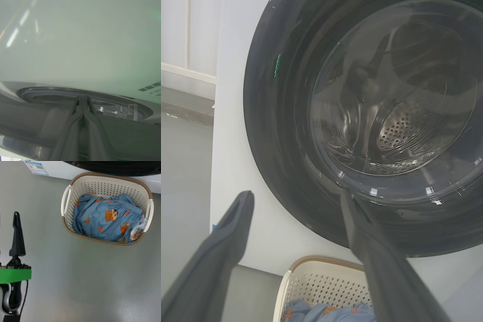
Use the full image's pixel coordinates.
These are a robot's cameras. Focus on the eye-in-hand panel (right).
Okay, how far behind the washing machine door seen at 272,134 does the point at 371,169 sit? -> Approximately 84 millimetres.
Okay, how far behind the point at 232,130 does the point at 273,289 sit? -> Approximately 143 millimetres.
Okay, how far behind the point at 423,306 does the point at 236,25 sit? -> Approximately 243 millimetres.
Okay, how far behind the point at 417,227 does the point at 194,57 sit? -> Approximately 768 millimetres.
